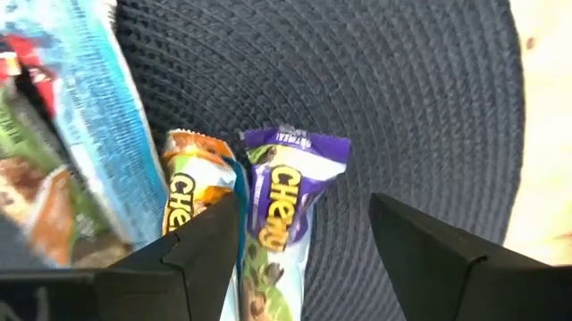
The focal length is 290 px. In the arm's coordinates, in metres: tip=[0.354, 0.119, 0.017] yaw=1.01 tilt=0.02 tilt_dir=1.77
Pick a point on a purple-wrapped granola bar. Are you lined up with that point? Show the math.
Purple-wrapped granola bar: pixel (285, 222)
Going straight down, the gripper lands at: (312, 206)
Error right in the picture ≈ -0.010 m
Error up in the picture ≈ -0.005 m
Picture right, in the arm's axes = (cos(yaw), sin(yaw)) = (cos(1.01), sin(1.01)) = (0.532, 0.847)
Picture up, in the arm's axes = (-sin(yaw), cos(yaw)) = (-0.847, 0.532)
Move = error right * picture right + error up * picture up = -0.010 * (0.532, 0.847) + (-0.005) * (-0.847, 0.532) = (-0.001, -0.011) m
Target = tip + move = (0.354, 0.119) + (-0.001, -0.011) = (0.353, 0.108) m
Length of the move = sqrt((-0.001)^2 + (-0.011)^2) = 0.011 m
Lined up (within 0.02 m)? 0.011 < 0.02, so yes
